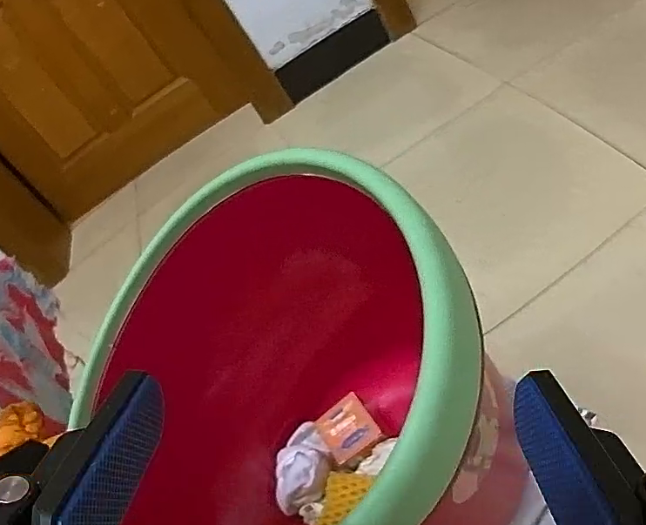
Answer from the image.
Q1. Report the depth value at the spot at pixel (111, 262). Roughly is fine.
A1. That's 59 in.

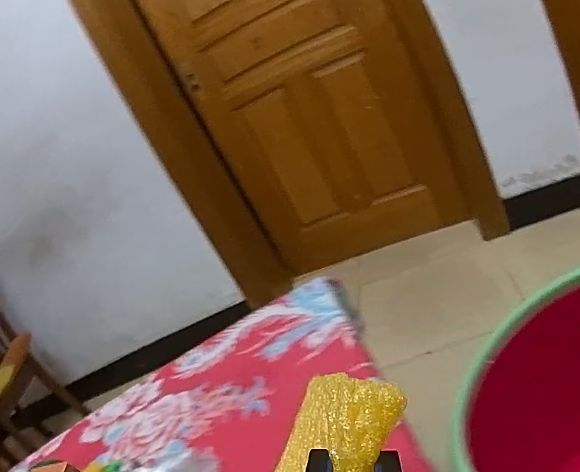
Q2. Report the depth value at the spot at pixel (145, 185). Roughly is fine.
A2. That's 62 in.

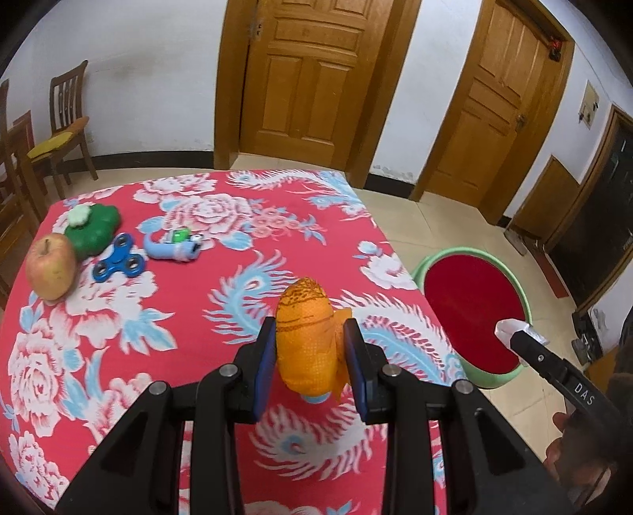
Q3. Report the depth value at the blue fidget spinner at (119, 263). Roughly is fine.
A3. That's 8 in.

